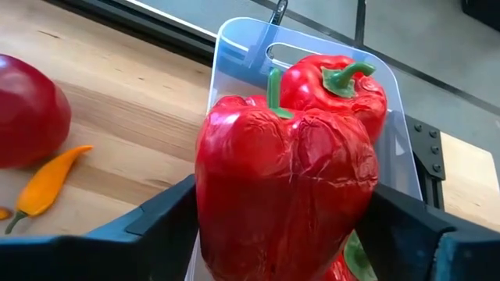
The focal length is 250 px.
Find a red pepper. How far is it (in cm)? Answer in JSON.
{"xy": [287, 167], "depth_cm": 7.4}
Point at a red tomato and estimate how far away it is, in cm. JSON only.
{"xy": [35, 110], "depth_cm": 14.2}
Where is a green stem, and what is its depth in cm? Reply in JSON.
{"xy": [21, 215], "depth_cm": 15.5}
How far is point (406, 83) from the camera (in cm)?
172.5
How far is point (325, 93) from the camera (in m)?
0.163
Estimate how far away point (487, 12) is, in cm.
234.7
